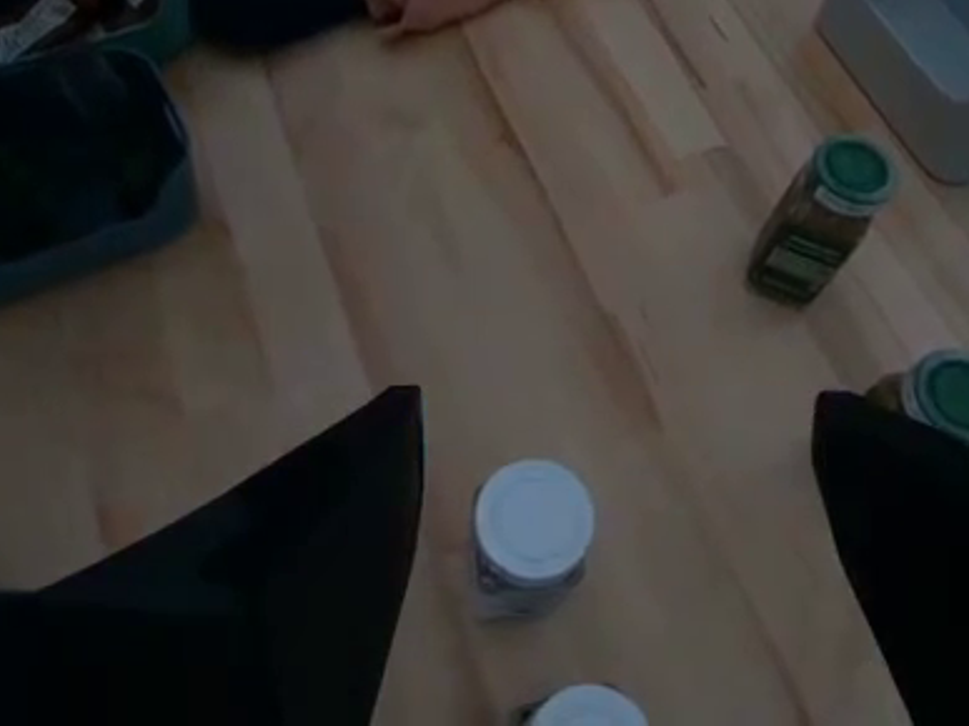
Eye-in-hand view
> After a quarter turn clockwise of the image, which of the green-lidded jar seen at (x=845, y=184) or the lid seen at (x=534, y=501) lies closer to the right edge?
the green-lidded jar
> If you flipped this picture across its vertical axis, on which side of the green-lidded jar seen at (x=845, y=184) would the lid seen at (x=534, y=501) be: right or left?
right
> Counting sideways only, which of the green-lidded jar seen at (x=845, y=184) or the lid seen at (x=534, y=501) sits farther from the left side of the frame?
the green-lidded jar
